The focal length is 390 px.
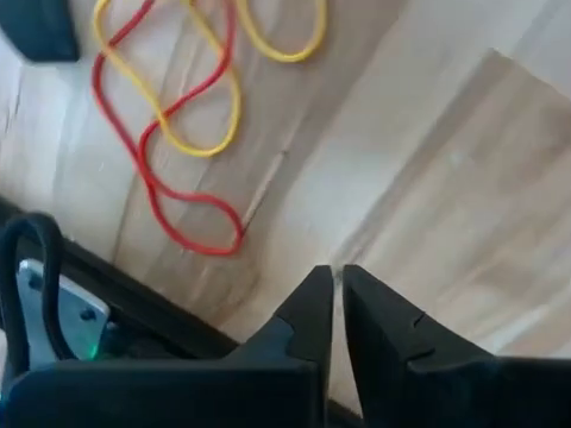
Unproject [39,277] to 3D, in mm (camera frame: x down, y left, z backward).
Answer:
(31, 119, -192)

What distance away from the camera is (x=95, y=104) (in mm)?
174

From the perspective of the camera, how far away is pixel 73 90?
0.571 ft

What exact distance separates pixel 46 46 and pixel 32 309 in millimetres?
124

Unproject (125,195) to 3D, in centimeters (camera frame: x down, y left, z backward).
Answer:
(-0.9, 7.7, -19.1)

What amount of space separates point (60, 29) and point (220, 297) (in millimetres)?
137

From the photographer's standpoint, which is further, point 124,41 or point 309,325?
point 124,41

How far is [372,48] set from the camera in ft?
0.438

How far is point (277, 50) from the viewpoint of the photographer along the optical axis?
14.2cm

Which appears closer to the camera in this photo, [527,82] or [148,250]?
[527,82]

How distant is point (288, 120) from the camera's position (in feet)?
0.502

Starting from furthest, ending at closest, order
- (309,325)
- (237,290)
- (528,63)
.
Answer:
(237,290) > (528,63) > (309,325)

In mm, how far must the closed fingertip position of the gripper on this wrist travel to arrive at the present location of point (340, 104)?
71

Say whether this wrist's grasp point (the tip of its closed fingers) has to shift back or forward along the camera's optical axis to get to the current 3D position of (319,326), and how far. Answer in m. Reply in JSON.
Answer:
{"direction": "back", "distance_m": 0.040}

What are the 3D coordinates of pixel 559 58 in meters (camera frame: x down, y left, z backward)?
(-0.050, -0.089, -0.119)

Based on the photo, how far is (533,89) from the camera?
0.125 m

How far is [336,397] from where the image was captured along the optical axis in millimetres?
212

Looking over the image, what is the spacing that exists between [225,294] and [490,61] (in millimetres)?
156

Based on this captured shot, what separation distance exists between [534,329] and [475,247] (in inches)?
1.94

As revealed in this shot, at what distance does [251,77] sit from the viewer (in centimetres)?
14.9

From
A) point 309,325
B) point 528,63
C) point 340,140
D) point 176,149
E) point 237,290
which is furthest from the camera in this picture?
point 237,290

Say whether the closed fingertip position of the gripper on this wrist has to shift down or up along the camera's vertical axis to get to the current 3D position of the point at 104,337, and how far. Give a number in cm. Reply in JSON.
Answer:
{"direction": "down", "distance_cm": 4.3}

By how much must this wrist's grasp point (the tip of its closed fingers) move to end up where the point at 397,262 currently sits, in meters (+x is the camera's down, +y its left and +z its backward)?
(0.001, -0.033, -0.058)

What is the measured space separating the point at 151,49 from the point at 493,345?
195 mm

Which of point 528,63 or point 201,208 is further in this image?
point 201,208

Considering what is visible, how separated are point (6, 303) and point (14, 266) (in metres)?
0.019

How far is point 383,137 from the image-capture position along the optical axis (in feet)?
0.477
